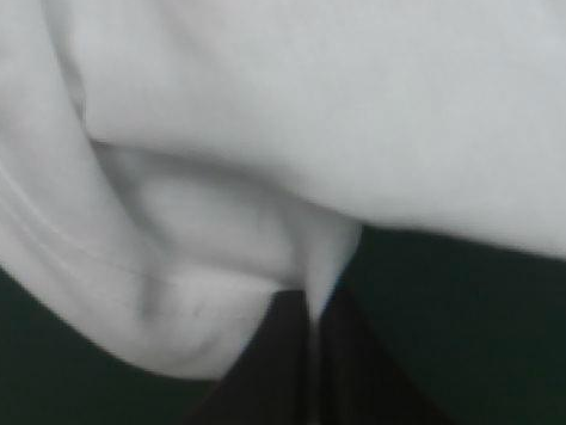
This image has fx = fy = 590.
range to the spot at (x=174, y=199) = 12 cm
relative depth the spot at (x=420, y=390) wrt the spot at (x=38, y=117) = -4 cm
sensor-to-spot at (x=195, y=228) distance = 12 cm
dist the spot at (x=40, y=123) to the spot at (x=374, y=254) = 7 cm
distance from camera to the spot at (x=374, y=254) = 11 cm
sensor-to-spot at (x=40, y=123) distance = 11 cm
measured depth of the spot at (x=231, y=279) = 12 cm
